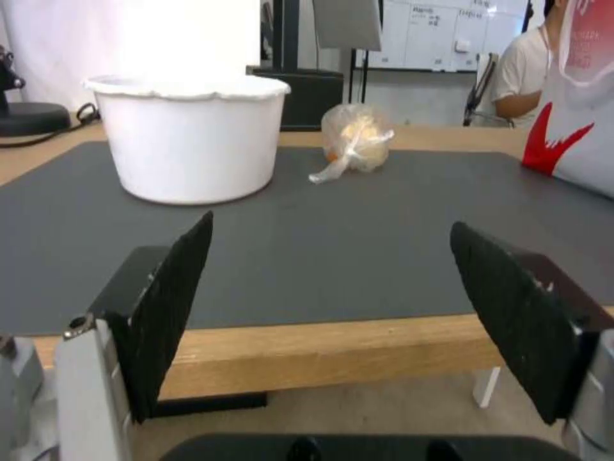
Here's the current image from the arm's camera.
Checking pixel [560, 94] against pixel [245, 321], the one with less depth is pixel [245, 321].
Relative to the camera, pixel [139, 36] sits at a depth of 0.694 meters.
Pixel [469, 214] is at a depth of 0.355 meters.
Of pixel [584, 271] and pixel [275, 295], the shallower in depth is pixel [275, 295].
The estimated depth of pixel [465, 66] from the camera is 2.917 meters.
